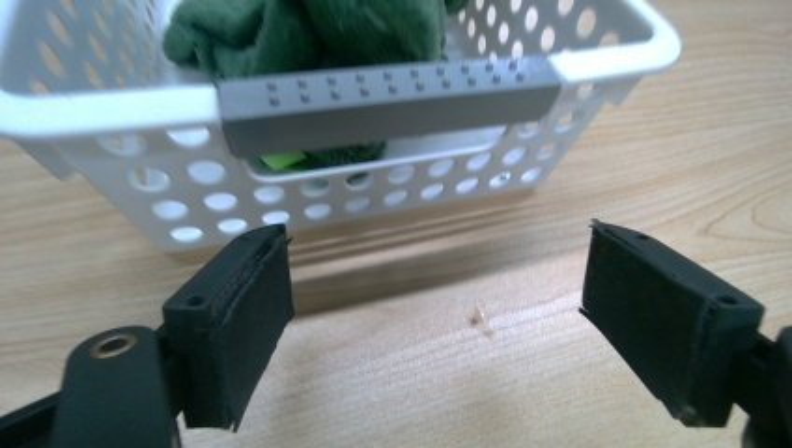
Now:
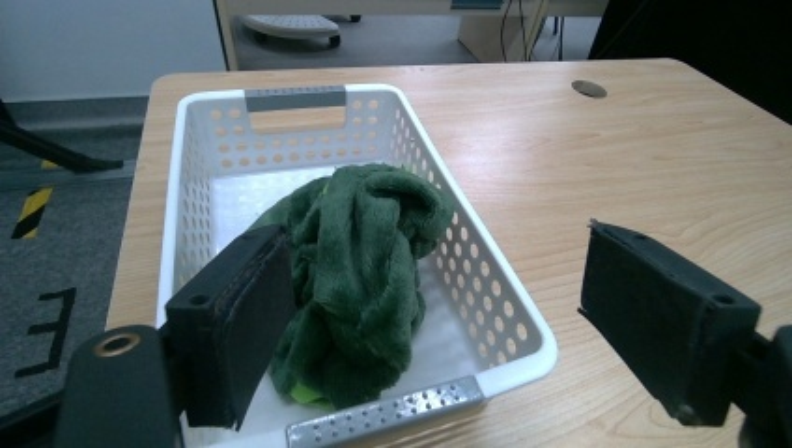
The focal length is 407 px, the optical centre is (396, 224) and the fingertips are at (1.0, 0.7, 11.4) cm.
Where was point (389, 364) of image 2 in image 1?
[403, 48]
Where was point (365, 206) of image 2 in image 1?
out of view
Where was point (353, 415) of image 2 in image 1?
[340, 79]
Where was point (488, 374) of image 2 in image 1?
[571, 57]
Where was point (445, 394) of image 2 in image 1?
[500, 72]
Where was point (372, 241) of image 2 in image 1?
out of view
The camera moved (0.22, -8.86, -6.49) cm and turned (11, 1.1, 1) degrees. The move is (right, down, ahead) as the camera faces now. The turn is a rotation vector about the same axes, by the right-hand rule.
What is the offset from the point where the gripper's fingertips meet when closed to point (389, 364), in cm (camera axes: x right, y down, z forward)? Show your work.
Same point in image 1: (403, 48)
Lens distortion: small
With the camera's turn undone = (403, 48) rotated by (-11, -1.1, -1) degrees = (393, 135)
Shift in y = 135 - 364 = -229 px
Pixels from centre = 135 - 224 = -89 px
Depth = (focal length * move down - pixels from centre * move ahead) / shift = (407 * (-8.86) - (-89) * (-6.49)) / (-229) = (-3606.02 - 577.61) / (-229) = -4183.63 / (-229) = 18.3 cm
Right of the camera = (x - centre x) * depth / focal length = (389 - 396) * 18.3 / 407 = -0.3 cm
Down from the camera = (y - centre y) * depth / focal length = (364 - 224) * 18.3 / 407 = 6.3 cm
From the fingertips = (right, down, depth) - fingertips = (-0.3, 6.3, 18.3) - (1.0, 0.7, 11.4) = (-1.3, 5.6, 6.9) cm
Between the fingers? no
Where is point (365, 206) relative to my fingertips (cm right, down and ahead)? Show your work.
Same point in image 1: out of view, so can't triangulate
Depth ≈ 20.4 cm
Right of the camera = (x - centre x) * depth / focal length = (365 - 396) * 20.4 / 407 = -1.6 cm
Down from the camera = (y - centre y) * depth / focal length = (206 - 224) * 20.4 / 407 = -0.9 cm
From the fingertips = (right, down, depth) - fingertips = (-1.6, -0.9, 20.4) - (1.0, 0.7, 11.4) = (-2.6, -1.6, 9.0) cm
Between the fingers? no
